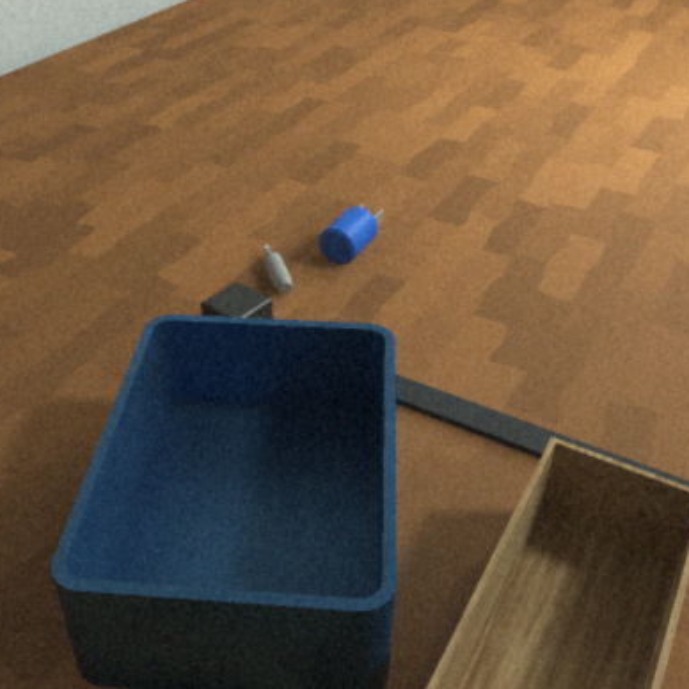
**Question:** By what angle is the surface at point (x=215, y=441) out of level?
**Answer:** around 0°

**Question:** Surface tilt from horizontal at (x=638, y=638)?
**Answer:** around 0°

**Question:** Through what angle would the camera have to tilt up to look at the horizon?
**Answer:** around 38°

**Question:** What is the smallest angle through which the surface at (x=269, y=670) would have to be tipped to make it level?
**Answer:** around 90°

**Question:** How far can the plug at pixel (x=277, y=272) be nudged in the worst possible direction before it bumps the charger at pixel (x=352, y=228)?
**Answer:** around 0.9 in

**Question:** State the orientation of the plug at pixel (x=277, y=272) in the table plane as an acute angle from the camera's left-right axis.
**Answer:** around 71°

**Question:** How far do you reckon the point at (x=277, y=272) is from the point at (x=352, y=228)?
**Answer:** around 1.9 in

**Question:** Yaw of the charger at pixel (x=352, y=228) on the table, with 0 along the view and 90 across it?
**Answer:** around 27°

